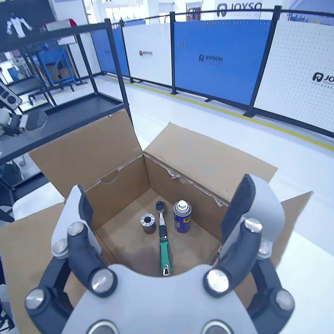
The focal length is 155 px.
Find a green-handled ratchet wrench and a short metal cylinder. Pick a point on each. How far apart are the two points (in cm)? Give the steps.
Green-handled ratchet wrench: at (163, 237), depth ≈ 39.4 cm
Short metal cylinder: at (148, 224), depth ≈ 39.1 cm
Offset across the image ≈ 5.0 cm
Depth offset = 39.4 - 39.1 = 0.3 cm
Straight-line distance = sqrt(offset across the image^2 + depth offset^2) = sqrt(5.0^2 + 0.3^2) = 5.0 cm
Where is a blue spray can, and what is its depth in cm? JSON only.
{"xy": [181, 217], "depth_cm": 35.2}
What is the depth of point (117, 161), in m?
0.391
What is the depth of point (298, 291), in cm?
30.3
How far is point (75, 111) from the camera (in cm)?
78.6
